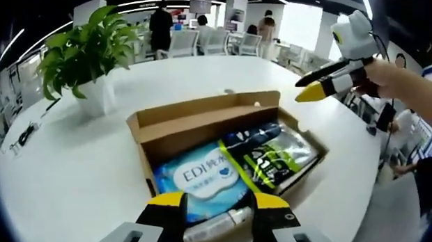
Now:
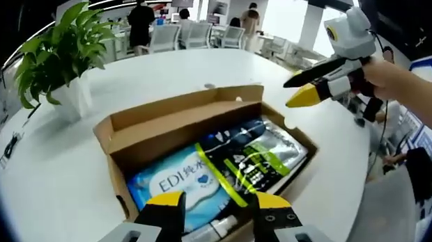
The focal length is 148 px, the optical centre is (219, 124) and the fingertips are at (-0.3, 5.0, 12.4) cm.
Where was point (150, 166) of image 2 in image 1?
[175, 158]
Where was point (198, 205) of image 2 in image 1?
[219, 194]
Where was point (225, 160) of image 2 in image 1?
[244, 155]
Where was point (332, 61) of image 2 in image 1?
[338, 63]
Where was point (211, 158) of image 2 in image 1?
[232, 154]
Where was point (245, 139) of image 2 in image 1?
[263, 139]
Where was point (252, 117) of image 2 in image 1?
[269, 120]
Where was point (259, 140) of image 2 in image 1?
[275, 141]
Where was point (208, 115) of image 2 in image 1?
[230, 116]
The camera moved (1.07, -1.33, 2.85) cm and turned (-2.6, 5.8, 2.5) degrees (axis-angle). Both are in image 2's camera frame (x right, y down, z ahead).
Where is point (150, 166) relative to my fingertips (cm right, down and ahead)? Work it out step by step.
Match in image 1: (175, 158)
Lens distortion: too large to triangulate
Estimated depth ≈ 20.5 cm
Right of the camera ≈ -10.7 cm
Down from the camera ≈ 6.5 cm
Offset = (right, down, depth) - fingertips = (-10.7, 6.5, 20.5) - (-0.3, 5.0, 12.4) = (-10.4, 1.5, 8.1) cm
Between the fingers? no
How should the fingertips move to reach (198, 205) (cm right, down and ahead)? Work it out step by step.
Match in image 1: (219, 194)
Lens distortion: too large to triangulate
Estimated depth ≈ 17.2 cm
Right of the camera ≈ -2.6 cm
Down from the camera ≈ 10.6 cm
Offset = (right, down, depth) - fingertips = (-2.6, 10.6, 17.2) - (-0.3, 5.0, 12.4) = (-2.3, 5.6, 4.8) cm
Between the fingers? no
